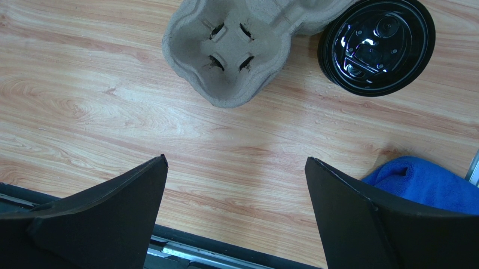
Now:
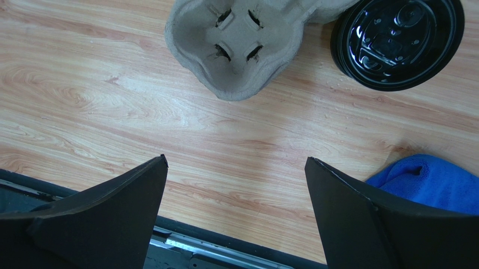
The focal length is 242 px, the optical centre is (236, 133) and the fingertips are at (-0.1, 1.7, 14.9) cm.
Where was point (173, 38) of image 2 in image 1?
[170, 50]
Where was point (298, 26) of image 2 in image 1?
[286, 38]
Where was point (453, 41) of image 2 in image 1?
[426, 49]
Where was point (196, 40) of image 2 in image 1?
[191, 51]
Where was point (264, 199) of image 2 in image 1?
[259, 204]
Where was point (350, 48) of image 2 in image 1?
[335, 57]
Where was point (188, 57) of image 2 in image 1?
[184, 67]
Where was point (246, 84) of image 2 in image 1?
[239, 92]
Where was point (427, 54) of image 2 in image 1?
[405, 62]
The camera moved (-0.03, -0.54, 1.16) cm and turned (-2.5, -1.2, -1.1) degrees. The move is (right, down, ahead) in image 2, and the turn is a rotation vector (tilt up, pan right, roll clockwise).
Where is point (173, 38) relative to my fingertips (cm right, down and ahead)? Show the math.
Match in image 1: (170, 50)
Lens distortion: small
With the camera's turn undone = (170, 50) rotated by (2.5, 1.2, 1.1) degrees = (176, 37)
Parallax in x = 176 - 173 = 3 px, too small to triangulate
Depth ~ 21.2 cm
Right of the camera = (x - centre x) * depth / focal length = (173 - 236) * 21.2 / 242 = -5.5 cm
Down from the camera = (y - centre y) * depth / focal length = (38 - 133) * 21.2 / 242 = -8.3 cm
Offset = (right, down, depth) - fingertips = (-5.5, -8.3, 21.2) - (-0.1, 1.7, 14.9) = (-5.4, -10.0, 6.3) cm
If I closed now, would that point be between the fingertips? no
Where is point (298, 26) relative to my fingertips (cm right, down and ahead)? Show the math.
Match in image 1: (286, 38)
Lens distortion: small
With the camera's turn undone = (286, 38) rotated by (2.5, 1.2, 1.1) degrees = (294, 26)
Parallax in x = 294 - 298 = -4 px, too small to triangulate
Depth ~ 19.3 cm
Right of the camera = (x - centre x) * depth / focal length = (298 - 236) * 19.3 / 242 = 4.9 cm
Down from the camera = (y - centre y) * depth / focal length = (26 - 133) * 19.3 / 242 = -8.5 cm
Offset = (right, down, depth) - fingertips = (4.9, -8.5, 19.3) - (-0.1, 1.7, 14.9) = (5.0, -10.2, 4.4) cm
If I closed now, would that point be between the fingertips? no
